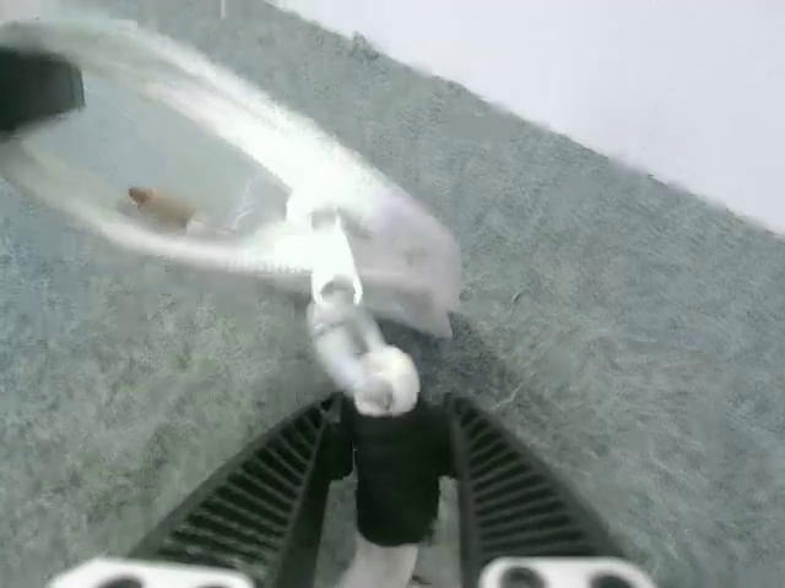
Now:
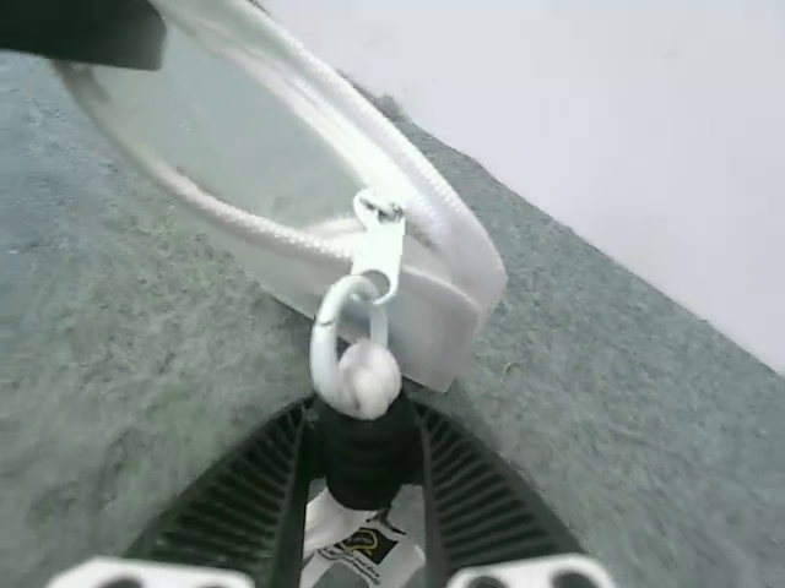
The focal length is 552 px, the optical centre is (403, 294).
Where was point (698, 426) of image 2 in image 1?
[721, 318]
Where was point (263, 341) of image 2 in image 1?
[270, 322]
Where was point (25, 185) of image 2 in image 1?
[21, 210]
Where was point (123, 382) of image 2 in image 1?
[149, 383]
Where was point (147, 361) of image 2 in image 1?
[168, 358]
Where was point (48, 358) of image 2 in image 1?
[78, 373]
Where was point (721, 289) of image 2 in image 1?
[736, 168]
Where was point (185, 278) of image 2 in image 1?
[187, 271]
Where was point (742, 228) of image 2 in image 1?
[749, 99]
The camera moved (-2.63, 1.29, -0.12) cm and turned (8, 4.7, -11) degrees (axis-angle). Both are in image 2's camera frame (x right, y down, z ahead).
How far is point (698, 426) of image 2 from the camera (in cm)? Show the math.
Match in image 1: (721, 318)
Lens distortion: small
With the camera's turn undone = (721, 318) rotated by (-8, -4.7, 11) degrees = (653, 448)
Disparity in x = 653 − 698 = -45 px
Pixels from centre = 653 − 403 = 250 px
Depth = (focal length × move right − pixels from centre × move ahead) / disparity = (552 × (-2.63) − 250 × (-0.12)) / (-45) = (-1451.76 − (-30)) / (-45) = -1421.76 / (-45) = 31.6 cm
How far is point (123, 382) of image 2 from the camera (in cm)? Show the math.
Match in image 1: (149, 383)
Lens distortion: small
With the camera's turn undone = (149, 383) rotated by (-8, -4.7, 11) degrees = (63, 411)
Disparity in x = 63 − 123 = -60 px
Pixels from centre = 63 − 403 = -340 px
Depth = (focal length × move right − pixels from centre × move ahead) / disparity = (552 × (-2.63) − (-340) × (-0.12)) / (-60) = (-1451.76 − 40.8) / (-60) = -1492.56 / (-60) = 24.9 cm
